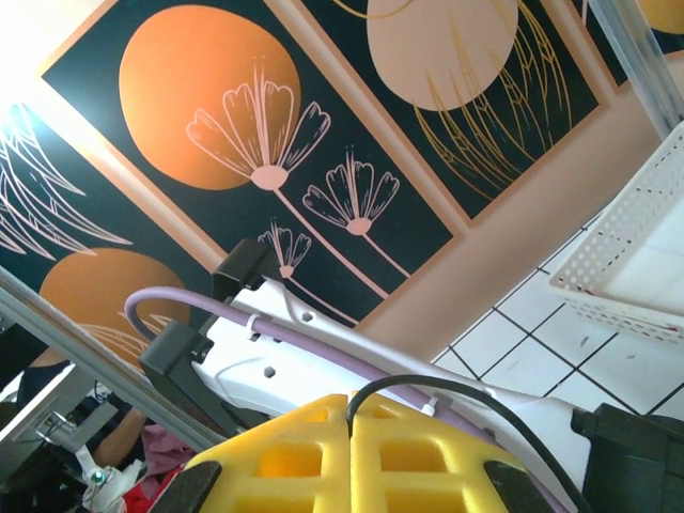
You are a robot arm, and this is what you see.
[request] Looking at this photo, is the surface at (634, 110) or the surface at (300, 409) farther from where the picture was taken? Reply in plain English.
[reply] Farther: the surface at (634, 110)
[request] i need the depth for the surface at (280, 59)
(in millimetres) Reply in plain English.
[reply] 633 millimeters, roughly.
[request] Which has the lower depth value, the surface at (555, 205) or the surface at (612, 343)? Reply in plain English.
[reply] the surface at (612, 343)
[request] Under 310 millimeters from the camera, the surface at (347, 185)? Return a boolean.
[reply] false
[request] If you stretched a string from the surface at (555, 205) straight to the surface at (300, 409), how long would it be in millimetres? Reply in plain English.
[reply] About 816 millimeters, straight-line.
